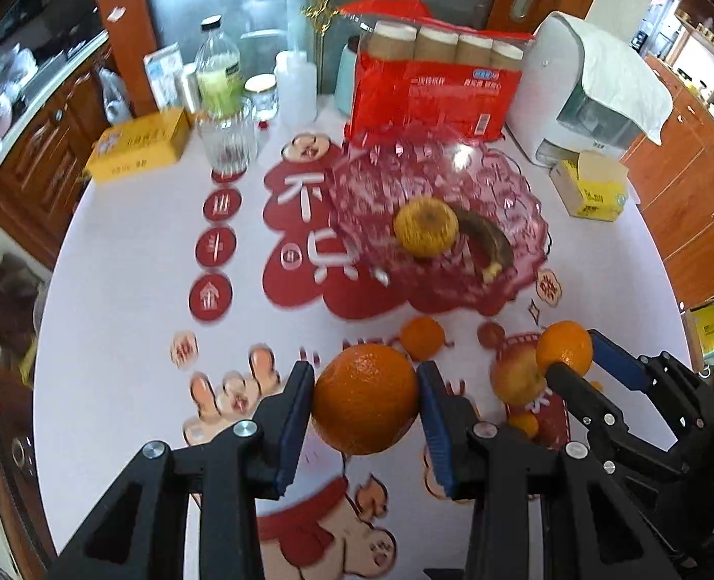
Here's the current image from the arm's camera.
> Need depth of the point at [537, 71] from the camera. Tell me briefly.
Its depth is about 36.6 cm.
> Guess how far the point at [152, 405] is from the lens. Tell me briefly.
Estimated at 27.4 cm.
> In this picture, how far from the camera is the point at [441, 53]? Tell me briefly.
It's about 32.5 cm away.
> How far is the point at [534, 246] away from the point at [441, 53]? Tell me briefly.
My estimate is 28.6 cm.
